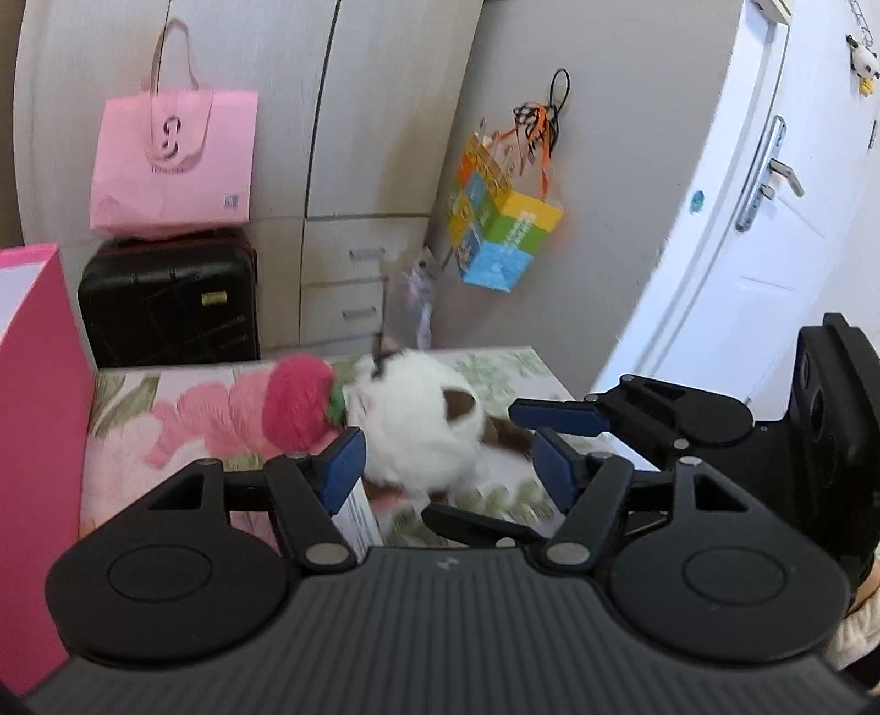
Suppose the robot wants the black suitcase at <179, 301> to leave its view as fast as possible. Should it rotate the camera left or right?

right

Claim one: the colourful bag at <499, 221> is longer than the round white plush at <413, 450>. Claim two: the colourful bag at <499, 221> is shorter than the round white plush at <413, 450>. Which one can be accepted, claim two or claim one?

claim one

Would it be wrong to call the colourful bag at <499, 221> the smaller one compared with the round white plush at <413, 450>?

yes

